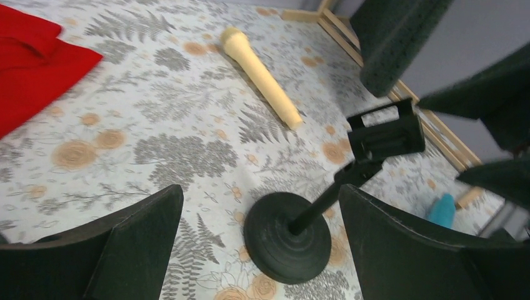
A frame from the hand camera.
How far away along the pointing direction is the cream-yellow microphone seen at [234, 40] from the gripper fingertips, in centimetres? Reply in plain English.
The approach depth from the fingertips to the cream-yellow microphone seen at [234, 40] is about 38.4 centimetres.
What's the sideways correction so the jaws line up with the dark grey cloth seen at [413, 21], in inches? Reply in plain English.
The horizontal offset in the image from the tool tip to the dark grey cloth seen at [413, 21] is 9.2 inches to the right.
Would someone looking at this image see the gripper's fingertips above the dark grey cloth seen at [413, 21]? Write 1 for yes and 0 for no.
0.
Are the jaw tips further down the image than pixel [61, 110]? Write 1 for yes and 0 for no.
1.
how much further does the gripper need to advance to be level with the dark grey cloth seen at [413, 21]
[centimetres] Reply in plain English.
The dark grey cloth seen at [413, 21] lies ahead of the gripper tips, along the gripper axis, by 34.8 centimetres.
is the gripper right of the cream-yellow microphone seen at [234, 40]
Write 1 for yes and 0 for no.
1
